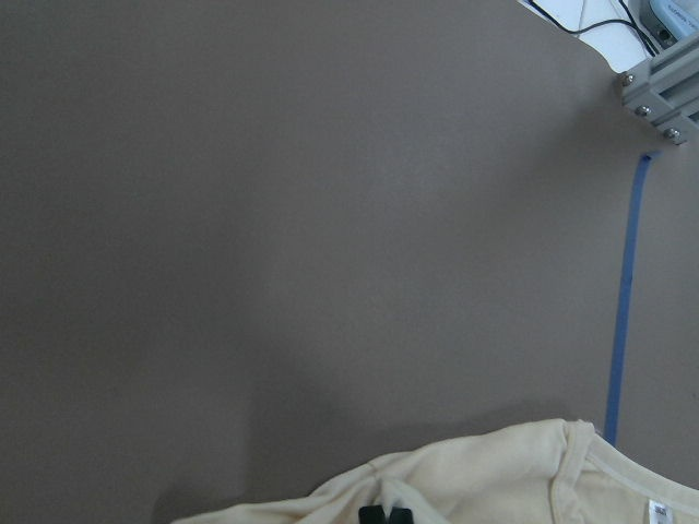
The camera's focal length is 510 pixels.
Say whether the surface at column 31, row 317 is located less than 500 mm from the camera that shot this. Yes.
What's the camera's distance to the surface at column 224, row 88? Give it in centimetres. 25.4 cm.
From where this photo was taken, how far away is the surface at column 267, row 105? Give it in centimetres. 26.2 cm.
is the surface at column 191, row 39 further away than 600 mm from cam No.
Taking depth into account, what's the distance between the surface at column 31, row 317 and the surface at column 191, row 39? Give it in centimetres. 15.1 cm.
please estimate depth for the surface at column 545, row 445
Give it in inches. 10.8 in.
